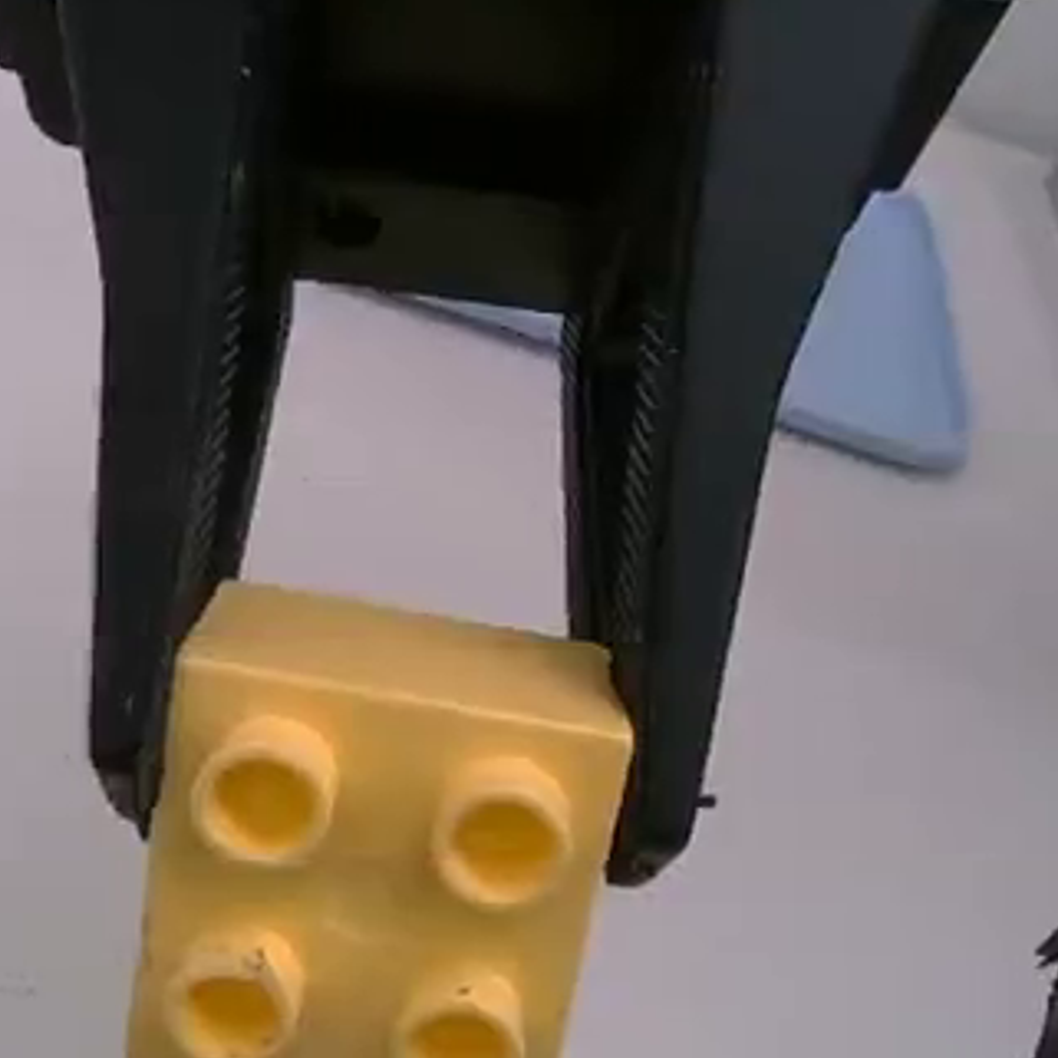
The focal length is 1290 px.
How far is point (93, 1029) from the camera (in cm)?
28.5
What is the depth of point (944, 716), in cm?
42.7
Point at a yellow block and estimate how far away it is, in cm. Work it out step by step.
Pixel: (390, 805)
Edge pixels: (152, 843), (587, 922)
Span in the image = √((587 − 152)² + (922 − 843)²) = 442 px
True span ≈ 3.1 cm
Distance = focal length × true span / span in the image = 1290 × 3.1 / 442 = 9.0 cm
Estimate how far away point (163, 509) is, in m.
0.088
